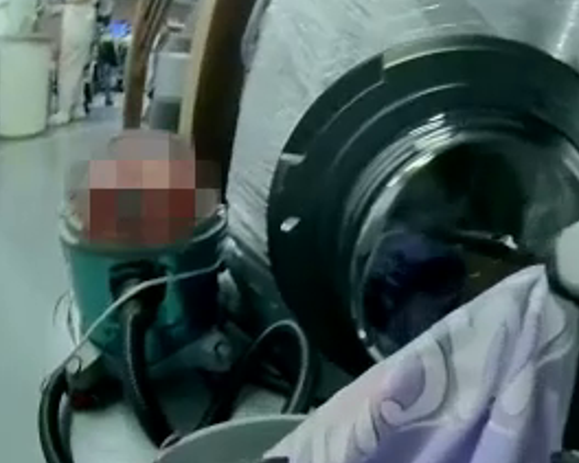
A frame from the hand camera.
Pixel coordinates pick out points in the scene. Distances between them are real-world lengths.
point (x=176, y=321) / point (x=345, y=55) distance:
55.0cm
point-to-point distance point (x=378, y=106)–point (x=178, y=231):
38.2cm
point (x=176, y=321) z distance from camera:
66.1cm
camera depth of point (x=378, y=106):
31.9cm
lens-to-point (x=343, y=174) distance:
34.7cm
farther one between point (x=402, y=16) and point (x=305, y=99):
point (x=305, y=99)
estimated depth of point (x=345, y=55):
50.2cm
